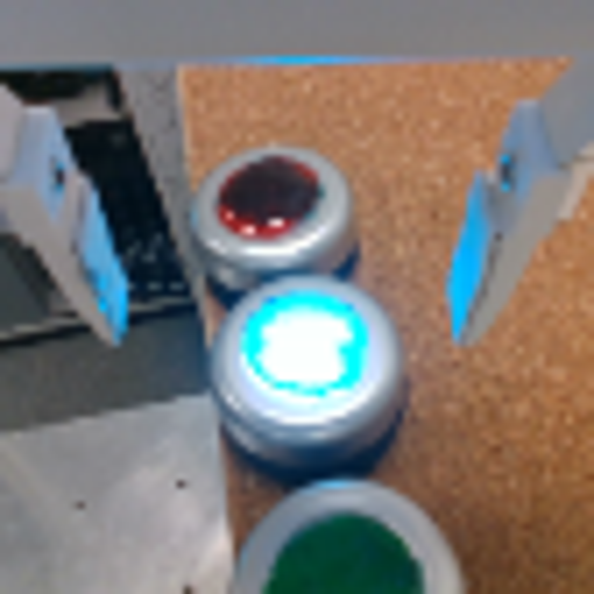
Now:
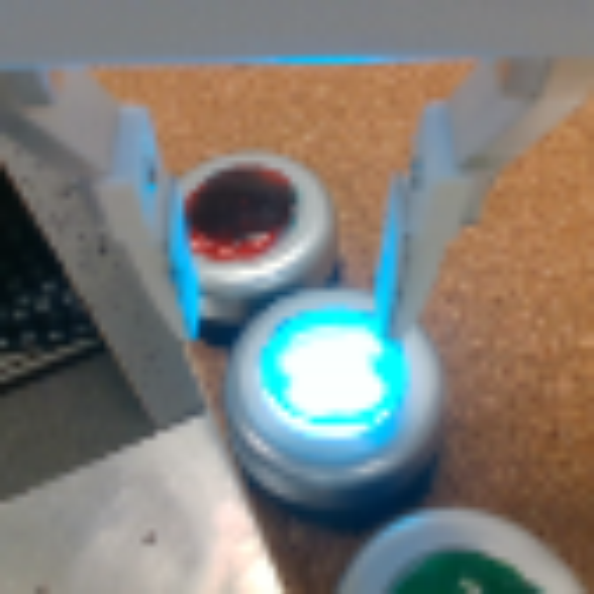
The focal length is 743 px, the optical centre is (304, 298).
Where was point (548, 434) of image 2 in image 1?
[493, 448]
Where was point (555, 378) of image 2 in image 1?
[516, 401]
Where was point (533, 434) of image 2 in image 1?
[480, 445]
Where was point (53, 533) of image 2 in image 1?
[100, 459]
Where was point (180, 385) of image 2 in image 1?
hidden
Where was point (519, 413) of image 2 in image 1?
[474, 424]
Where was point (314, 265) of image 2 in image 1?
[323, 255]
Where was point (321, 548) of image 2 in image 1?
[268, 496]
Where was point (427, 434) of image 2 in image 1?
[370, 418]
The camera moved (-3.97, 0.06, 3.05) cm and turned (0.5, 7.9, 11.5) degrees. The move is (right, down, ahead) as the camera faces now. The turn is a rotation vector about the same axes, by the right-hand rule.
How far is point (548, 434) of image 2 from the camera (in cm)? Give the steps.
In image 1: (493, 448)
Lens distortion: small
With the camera's turn undone = (493, 448) rotated by (-0.5, -7.9, -11.5) degrees = (414, 421)
Shift in x = 414 − 548 = -134 px
Pixels from centre = 414 − 304 = 110 px
Depth = (focal length × move right − pixels from centre × move ahead) ÷ shift = (743 × (-3.97) − 110 × 3.05) ÷ (-134) = (-2949.71 − 335.5) ÷ (-134) = -3285.21 ÷ (-134) = 24.5 cm
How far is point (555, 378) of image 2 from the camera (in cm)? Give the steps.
In image 1: (516, 401)
Lens distortion: small
With the camera's turn undone = (516, 401) rotated by (-0.5, -7.9, -11.5) degrees = (426, 371)
Shift in x = 426 − 555 = -129 px
Pixels from centre = 426 − 304 = 122 px
Depth = (focal length × move right − pixels from centre × move ahead) ÷ shift = (743 × (-3.97) − 122 × 3.05) ÷ (-129) = (-2949.71 − 372.1) ÷ (-129) = -3321.81 ÷ (-129) = 25.8 cm
